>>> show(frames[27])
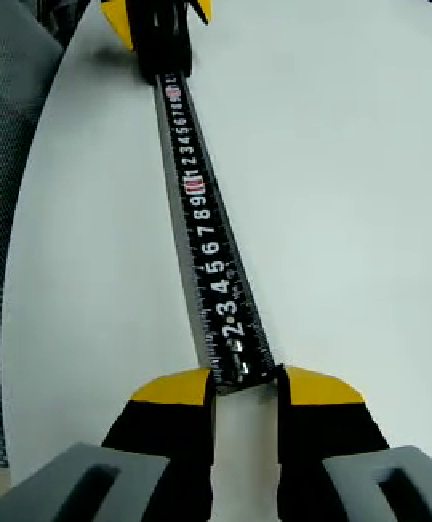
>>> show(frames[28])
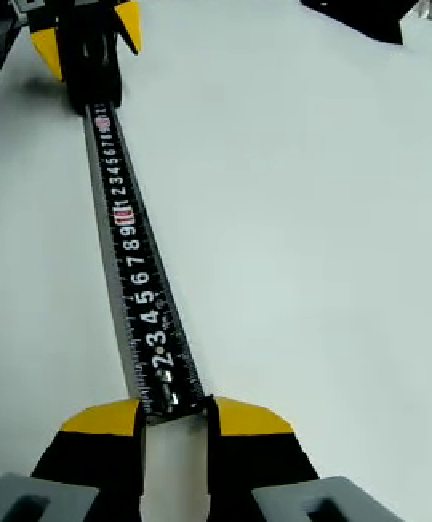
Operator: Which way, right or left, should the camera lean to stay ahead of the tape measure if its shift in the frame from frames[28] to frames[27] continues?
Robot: right
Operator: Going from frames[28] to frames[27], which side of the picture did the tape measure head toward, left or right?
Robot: right
